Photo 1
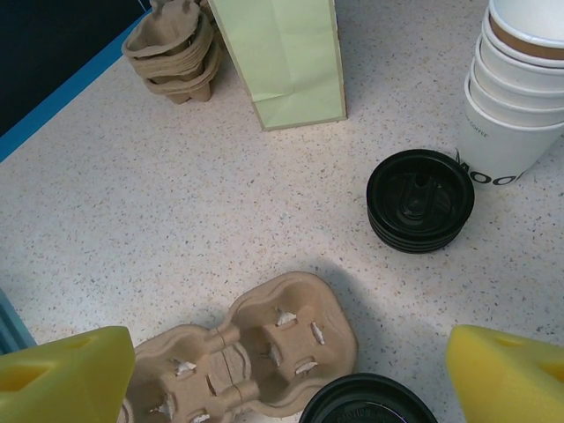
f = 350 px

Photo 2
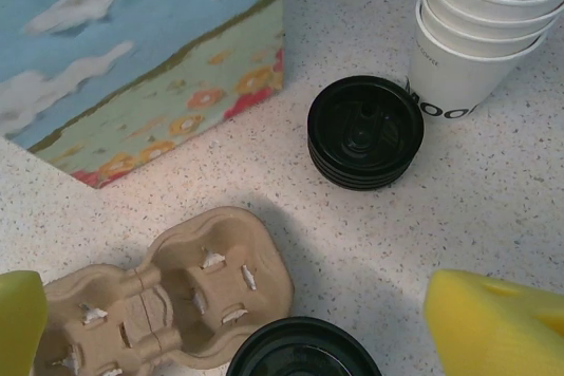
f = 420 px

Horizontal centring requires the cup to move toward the left.
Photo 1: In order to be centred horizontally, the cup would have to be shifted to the left.
